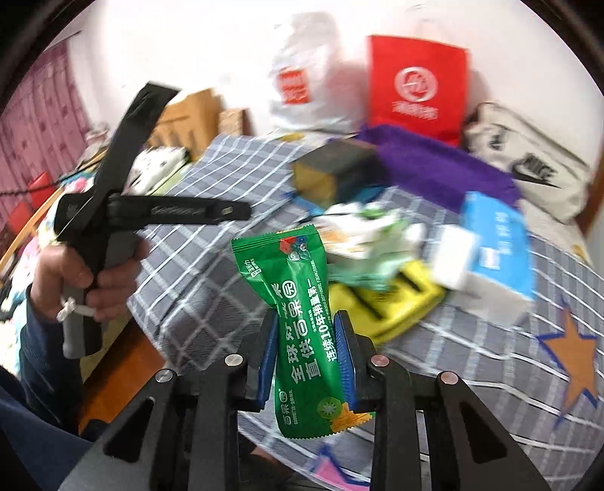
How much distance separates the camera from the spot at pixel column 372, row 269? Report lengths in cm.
Somewhere near 19.8 cm.

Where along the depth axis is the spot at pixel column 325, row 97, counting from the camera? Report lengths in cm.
Depth: 44.0 cm.

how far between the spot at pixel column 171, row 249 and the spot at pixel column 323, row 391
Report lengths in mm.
I'd say 288 mm.

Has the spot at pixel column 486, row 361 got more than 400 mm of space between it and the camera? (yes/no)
no

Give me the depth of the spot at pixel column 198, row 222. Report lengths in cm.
Approximately 14.3 cm.

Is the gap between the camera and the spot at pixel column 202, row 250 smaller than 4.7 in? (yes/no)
no

